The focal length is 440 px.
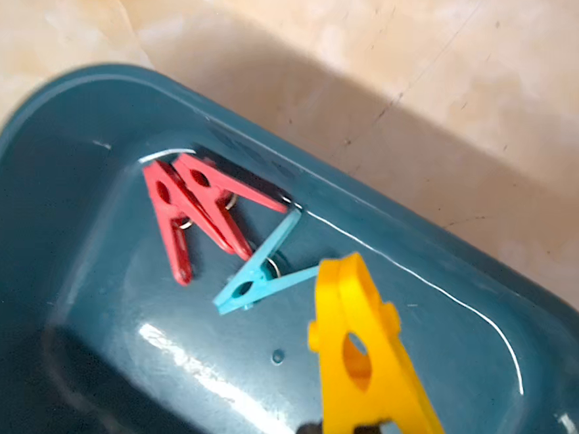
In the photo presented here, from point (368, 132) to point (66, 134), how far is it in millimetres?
132

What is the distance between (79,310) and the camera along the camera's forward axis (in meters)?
0.23

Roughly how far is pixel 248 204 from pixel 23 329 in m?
0.12

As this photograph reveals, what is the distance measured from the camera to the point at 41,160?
0.623 feet

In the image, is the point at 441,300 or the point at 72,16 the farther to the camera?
the point at 72,16

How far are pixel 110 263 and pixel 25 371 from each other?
5.9cm

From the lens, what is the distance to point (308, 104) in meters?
0.22

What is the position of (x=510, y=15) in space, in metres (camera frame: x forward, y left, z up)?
(0.203, -0.108, 0.091)

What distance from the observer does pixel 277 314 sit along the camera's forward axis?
216 millimetres

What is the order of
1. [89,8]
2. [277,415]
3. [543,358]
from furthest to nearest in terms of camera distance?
1. [89,8]
2. [277,415]
3. [543,358]

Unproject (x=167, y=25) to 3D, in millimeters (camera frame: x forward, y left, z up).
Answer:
(235, 62, 93)

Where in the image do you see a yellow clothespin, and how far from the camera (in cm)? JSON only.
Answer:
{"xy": [364, 365], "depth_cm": 8.4}

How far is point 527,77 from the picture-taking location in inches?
7.87

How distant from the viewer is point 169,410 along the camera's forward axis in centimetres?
22.4

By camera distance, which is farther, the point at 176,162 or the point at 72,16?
the point at 72,16

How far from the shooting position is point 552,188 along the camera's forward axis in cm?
19.6

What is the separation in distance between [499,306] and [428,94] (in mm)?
99

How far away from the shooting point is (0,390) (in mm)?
213
